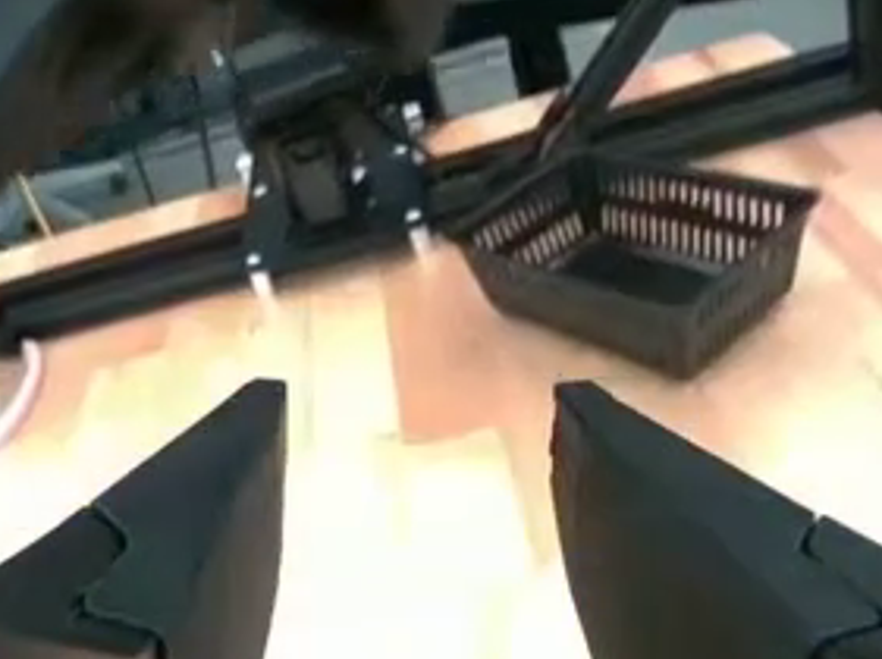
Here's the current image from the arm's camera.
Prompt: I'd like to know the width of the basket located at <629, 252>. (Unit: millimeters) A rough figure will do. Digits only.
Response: 163

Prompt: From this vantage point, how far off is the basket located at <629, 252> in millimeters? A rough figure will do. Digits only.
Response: 575

